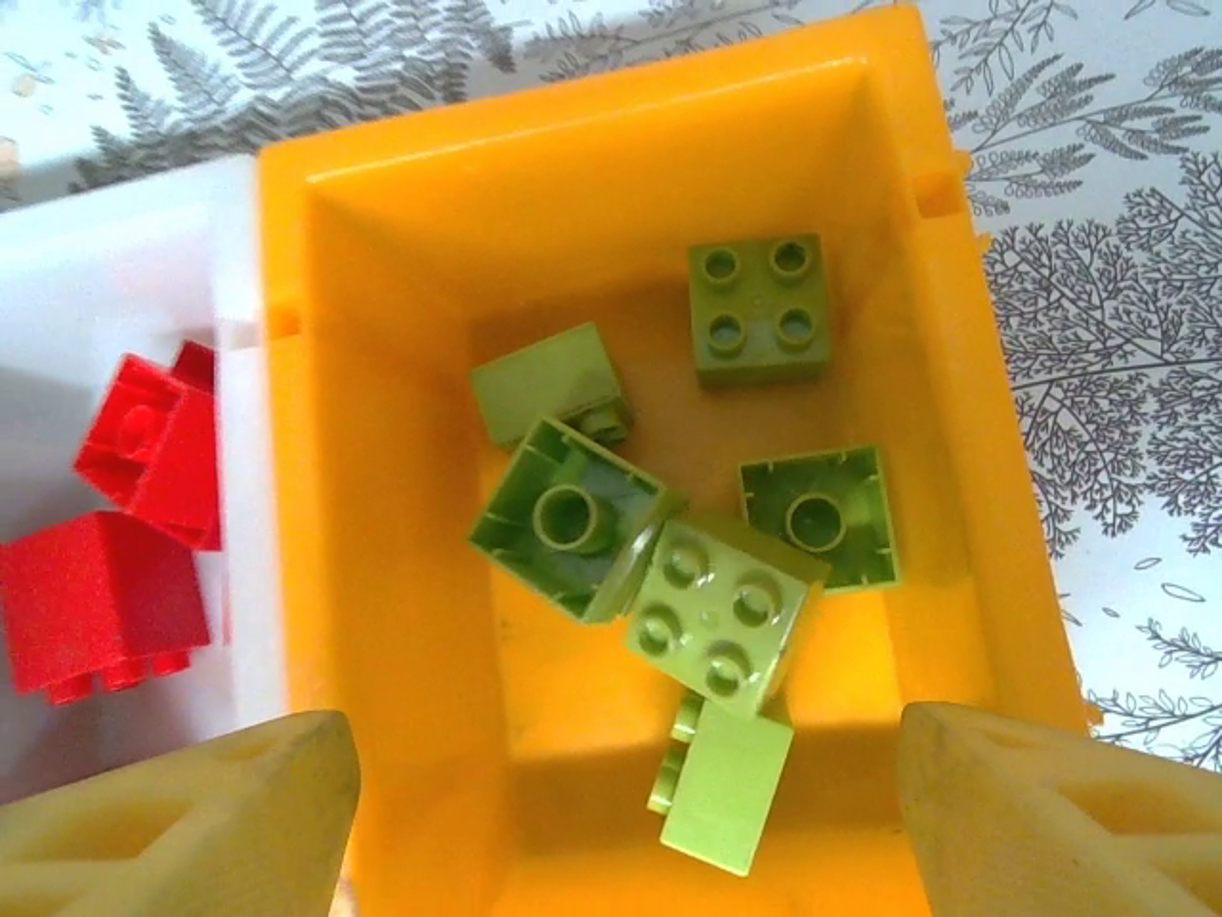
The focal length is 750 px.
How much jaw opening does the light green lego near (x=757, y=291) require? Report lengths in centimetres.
~3.1 centimetres
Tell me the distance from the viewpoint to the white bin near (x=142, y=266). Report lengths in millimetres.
~153 millimetres
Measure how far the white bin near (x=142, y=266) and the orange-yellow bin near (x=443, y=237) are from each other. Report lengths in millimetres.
~63 millimetres
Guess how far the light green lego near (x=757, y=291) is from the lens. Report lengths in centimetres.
~17.4 centimetres
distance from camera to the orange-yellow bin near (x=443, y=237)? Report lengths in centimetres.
~15.5 centimetres
